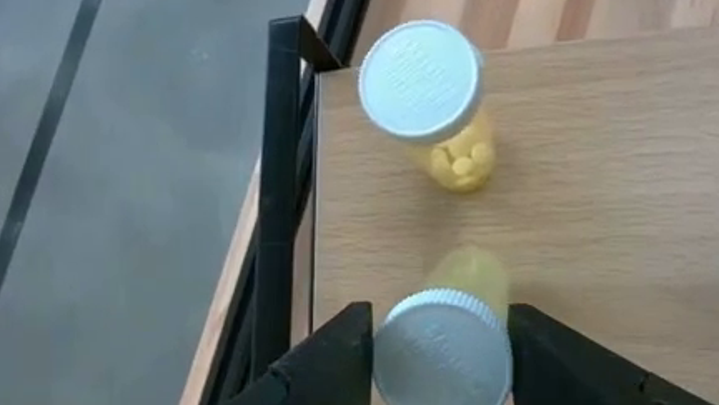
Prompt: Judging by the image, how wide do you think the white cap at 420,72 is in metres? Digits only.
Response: 0.025

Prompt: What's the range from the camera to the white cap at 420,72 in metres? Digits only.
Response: 0.109

